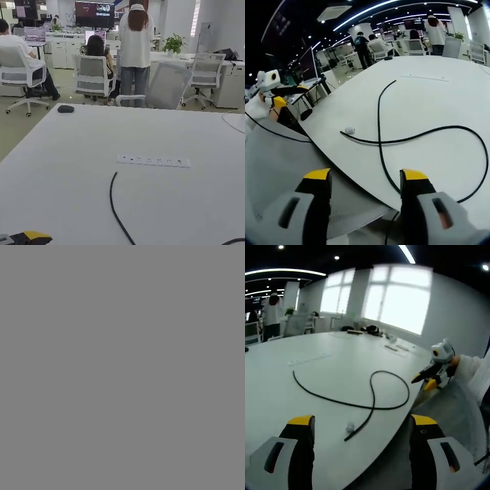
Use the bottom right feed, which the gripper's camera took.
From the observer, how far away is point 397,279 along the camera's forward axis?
1.872 metres

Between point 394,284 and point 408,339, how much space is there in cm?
141.1

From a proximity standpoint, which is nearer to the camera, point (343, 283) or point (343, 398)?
point (343, 398)

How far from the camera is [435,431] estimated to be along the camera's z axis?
0.067 metres

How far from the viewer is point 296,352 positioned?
61.2cm

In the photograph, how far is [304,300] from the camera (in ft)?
12.697

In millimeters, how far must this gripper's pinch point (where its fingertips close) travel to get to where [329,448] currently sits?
199

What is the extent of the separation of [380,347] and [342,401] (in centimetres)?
81.5

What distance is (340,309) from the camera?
119.87 inches

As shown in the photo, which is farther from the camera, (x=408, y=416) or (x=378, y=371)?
(x=378, y=371)

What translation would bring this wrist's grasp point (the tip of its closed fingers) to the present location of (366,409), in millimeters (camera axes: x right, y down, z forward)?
(2, 90, 252)

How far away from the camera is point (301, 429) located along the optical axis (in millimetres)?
68

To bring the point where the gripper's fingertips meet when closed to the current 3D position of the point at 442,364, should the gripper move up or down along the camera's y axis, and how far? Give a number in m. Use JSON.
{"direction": "up", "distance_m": 0.070}

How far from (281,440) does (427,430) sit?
0.118m

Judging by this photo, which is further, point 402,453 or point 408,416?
point 408,416

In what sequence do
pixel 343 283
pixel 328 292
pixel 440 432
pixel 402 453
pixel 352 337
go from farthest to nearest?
1. pixel 328 292
2. pixel 343 283
3. pixel 352 337
4. pixel 402 453
5. pixel 440 432

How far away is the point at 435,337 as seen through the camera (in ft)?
6.208

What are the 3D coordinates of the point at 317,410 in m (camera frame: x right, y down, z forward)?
(-0.162, 0.141, 0.303)

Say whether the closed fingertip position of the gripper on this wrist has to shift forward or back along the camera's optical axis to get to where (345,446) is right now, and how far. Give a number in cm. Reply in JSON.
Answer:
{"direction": "forward", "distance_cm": 11.1}

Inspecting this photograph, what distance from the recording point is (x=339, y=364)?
23.64 inches

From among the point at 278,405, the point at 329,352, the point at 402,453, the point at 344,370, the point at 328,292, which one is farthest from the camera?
the point at 328,292

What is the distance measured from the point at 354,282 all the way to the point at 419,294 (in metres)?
1.899

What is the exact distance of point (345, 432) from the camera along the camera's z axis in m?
0.266

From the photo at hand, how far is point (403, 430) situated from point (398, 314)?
2.465 metres

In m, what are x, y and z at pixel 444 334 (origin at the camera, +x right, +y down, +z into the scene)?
(1.623, -0.682, 1.750)

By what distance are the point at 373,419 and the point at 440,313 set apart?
2392 mm

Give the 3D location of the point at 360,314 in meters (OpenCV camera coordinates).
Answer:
(-0.175, -1.461, 2.728)
